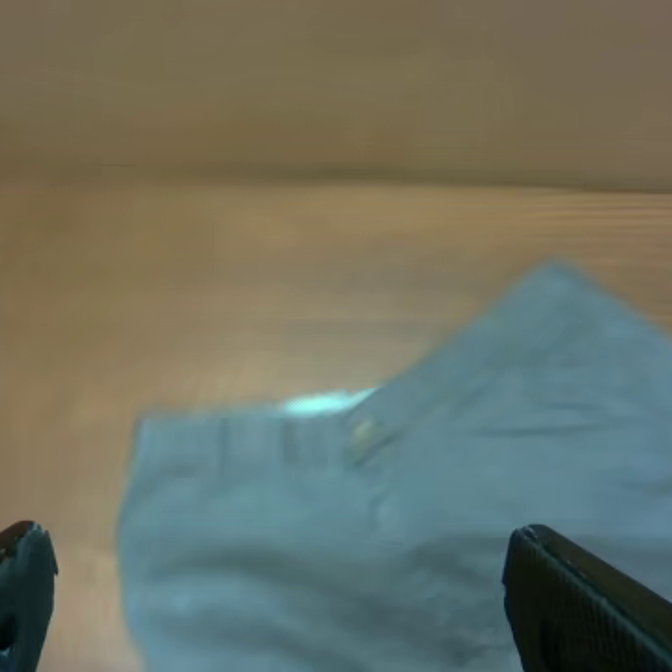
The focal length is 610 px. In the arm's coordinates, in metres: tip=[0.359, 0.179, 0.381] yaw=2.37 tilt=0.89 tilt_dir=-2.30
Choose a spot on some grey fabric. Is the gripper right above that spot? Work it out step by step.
Grey fabric: pixel (314, 529)
Where the gripper would land: (307, 614)
Gap right in the image ≈ 0.006 m
Gap up in the image ≈ 0.061 m
Image right, in the arm's axes = (cos(yaw), sin(yaw)) = (cos(2.37), sin(2.37)) = (-0.717, 0.697)
Image up, in the arm's axes = (-sin(yaw), cos(yaw)) = (-0.697, -0.717)
Move = gap right × image right + gap up × image up = 0.006 × (-0.717, 0.697) + 0.061 × (-0.697, -0.717) = (-0.047, -0.040) m
New position = tip + move = (0.359, 0.179) + (-0.047, -0.040) = (0.312, 0.139) m
Length of the move = √((-0.047)² + (-0.040)²) = 0.062 m
Lined up (within 0.02 m)? 0.062 ≥ 0.02, so no
